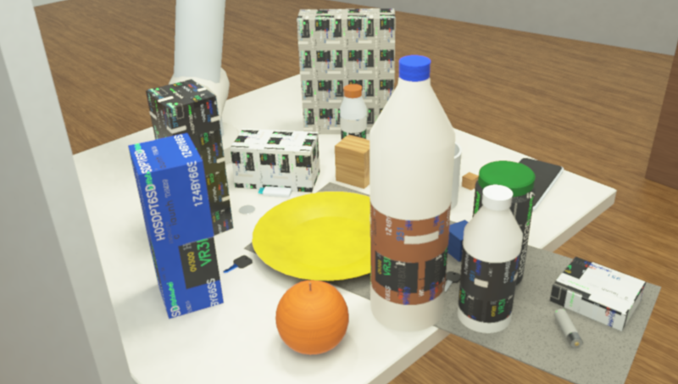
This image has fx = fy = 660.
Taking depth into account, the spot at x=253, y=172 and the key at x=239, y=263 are 20 cm apart.
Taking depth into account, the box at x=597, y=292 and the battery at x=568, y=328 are 7 cm apart.
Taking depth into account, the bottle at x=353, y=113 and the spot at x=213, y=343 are 48 cm apart.
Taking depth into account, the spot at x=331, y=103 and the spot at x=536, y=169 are 37 cm apart.
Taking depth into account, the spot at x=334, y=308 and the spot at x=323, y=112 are 55 cm apart.
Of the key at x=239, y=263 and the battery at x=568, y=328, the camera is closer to the battery.
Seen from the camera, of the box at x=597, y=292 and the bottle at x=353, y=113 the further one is the bottle.
